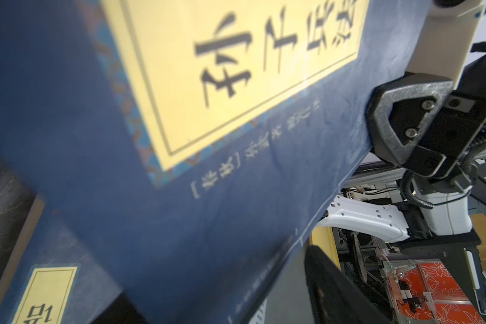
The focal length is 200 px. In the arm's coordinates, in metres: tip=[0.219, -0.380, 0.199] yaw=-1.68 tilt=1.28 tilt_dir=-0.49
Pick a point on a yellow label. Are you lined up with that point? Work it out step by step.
Yellow label: at (50, 282)
Spot straight below the gripper: (89, 281)
Error right in the picture ≈ -0.029 m
Error up in the picture ≈ -0.003 m
Picture right, in the arm's axes = (cos(yaw), sin(yaw)) = (cos(-1.68), sin(-1.68)) = (-0.109, -0.994)
Picture up, in the arm's axes = (-sin(yaw), cos(yaw)) = (0.994, -0.109)
Move = error right × picture right + error up × picture up = -0.029 × (-0.109, -0.994) + (-0.003) × (0.994, -0.109) = (0.000, 0.029) m
Target = tip + move = (0.219, -0.380) + (0.000, 0.029) = (0.219, -0.351) m
Distance to move = √(0.000² + 0.029²) = 0.029 m
Lined up (within 0.02 m)? 0.029 ≥ 0.02, so no
